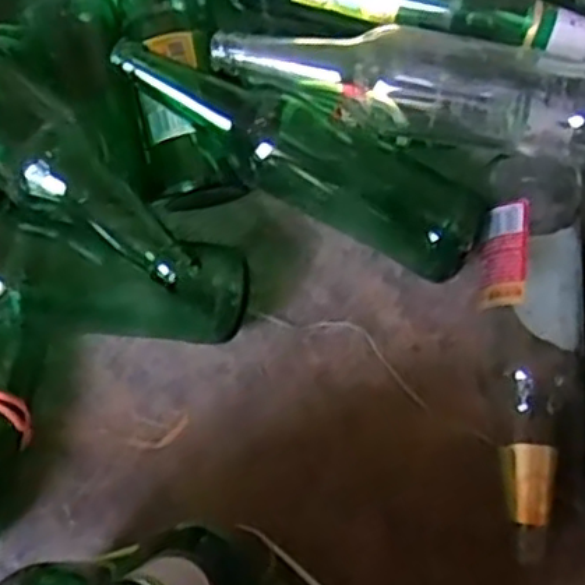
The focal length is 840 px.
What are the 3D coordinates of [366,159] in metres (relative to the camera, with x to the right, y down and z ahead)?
(0.050, -0.090, 0.563)

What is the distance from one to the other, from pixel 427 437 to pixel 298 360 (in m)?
0.102

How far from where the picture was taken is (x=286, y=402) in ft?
1.883

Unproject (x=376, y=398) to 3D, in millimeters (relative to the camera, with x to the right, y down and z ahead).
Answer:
(56, 71, 566)

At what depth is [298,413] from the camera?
0.571 metres

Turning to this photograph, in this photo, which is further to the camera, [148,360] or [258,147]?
[148,360]

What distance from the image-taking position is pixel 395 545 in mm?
532

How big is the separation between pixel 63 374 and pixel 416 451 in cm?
24.7

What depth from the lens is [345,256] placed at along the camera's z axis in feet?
1.965

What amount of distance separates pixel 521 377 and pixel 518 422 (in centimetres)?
3.1

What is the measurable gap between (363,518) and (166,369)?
6.58 inches

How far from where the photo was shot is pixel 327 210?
546mm

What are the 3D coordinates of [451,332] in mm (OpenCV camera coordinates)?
(110, 28, 577)

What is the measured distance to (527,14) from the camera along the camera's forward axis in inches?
22.02

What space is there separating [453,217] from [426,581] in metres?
0.232

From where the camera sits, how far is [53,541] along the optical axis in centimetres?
55.6

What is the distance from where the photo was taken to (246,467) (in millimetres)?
567

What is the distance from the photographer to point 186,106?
526 mm

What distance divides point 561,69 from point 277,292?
24.6 centimetres
